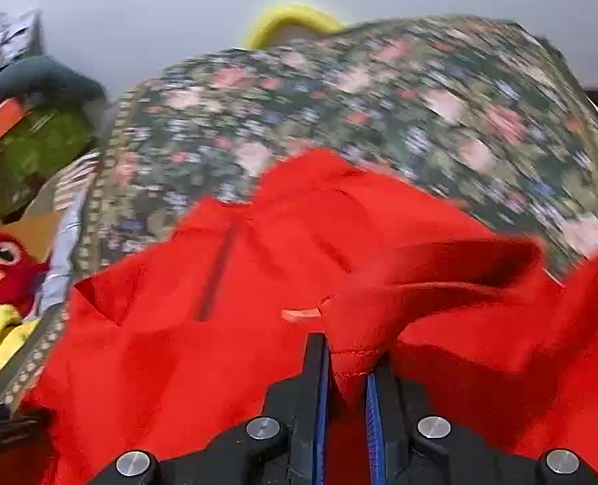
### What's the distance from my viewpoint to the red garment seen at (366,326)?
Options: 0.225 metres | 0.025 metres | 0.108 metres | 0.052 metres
0.108 metres

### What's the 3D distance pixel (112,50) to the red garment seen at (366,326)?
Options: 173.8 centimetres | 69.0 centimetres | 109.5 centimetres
173.8 centimetres

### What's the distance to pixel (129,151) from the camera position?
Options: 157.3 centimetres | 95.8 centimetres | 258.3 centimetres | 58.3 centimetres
58.3 centimetres

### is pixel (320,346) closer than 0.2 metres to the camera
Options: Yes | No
Yes

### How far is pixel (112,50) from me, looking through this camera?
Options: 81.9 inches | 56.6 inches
56.6 inches

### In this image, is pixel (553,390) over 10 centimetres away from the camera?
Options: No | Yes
Yes

